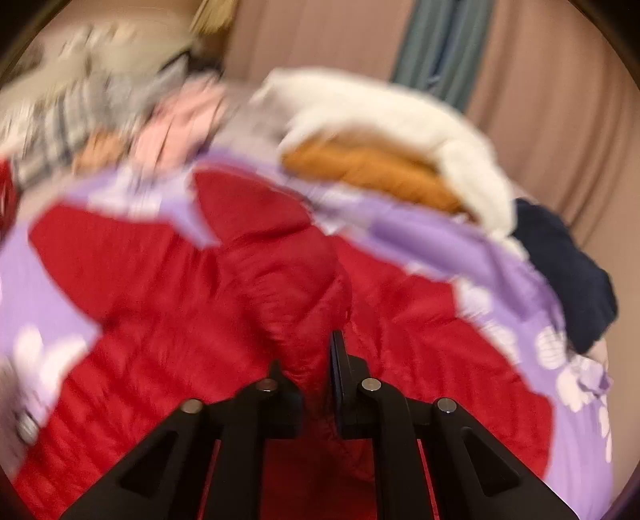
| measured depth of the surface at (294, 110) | 0.397 m |
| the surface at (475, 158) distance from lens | 0.409 m |
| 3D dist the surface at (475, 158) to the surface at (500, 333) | 0.358 m |
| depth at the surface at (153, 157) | 0.419 m |
